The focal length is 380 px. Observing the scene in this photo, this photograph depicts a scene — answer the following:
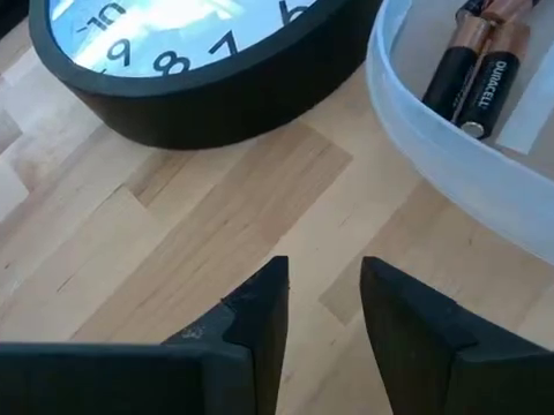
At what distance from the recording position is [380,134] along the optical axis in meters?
0.163

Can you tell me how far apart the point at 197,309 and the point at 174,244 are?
0.105 feet

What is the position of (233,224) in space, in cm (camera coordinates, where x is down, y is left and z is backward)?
(0.7, 1.9, -16.5)

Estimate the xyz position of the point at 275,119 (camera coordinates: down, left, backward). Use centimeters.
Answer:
(-4.1, 0.1, -17.3)

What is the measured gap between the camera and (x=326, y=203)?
157 mm

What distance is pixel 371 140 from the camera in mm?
163

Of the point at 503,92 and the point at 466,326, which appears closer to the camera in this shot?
the point at 466,326

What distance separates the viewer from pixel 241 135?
17.6 centimetres

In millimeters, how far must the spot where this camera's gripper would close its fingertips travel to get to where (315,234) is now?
45

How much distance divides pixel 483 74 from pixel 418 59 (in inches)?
1.24

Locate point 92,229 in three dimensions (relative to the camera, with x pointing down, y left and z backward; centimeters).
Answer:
(1.1, 9.0, -18.4)

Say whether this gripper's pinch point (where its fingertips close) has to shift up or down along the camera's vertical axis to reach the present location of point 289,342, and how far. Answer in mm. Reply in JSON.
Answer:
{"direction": "down", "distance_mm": 31}

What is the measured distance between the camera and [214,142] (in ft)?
0.587

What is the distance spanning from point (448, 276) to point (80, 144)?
19.7 cm

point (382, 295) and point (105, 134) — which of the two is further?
point (105, 134)

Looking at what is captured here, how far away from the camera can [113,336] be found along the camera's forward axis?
15.9 cm

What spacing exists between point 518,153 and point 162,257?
0.153 m

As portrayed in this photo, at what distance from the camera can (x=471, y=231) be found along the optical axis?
0.451 ft

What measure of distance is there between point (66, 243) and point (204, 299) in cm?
8.3

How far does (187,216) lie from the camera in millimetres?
173

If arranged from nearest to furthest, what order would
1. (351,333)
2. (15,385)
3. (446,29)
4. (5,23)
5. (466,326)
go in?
1. (15,385)
2. (466,326)
3. (351,333)
4. (446,29)
5. (5,23)

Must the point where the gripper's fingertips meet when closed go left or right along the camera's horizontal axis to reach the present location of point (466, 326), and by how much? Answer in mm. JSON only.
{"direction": "right", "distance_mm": 22}

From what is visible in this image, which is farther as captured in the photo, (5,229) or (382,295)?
(5,229)

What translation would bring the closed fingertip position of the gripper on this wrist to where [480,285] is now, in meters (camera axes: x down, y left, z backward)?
(0.007, -0.060, -0.020)

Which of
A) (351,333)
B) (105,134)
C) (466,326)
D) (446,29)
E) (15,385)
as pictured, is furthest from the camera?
(105,134)

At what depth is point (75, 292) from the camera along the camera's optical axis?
0.567 feet

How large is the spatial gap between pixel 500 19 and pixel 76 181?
0.213 m
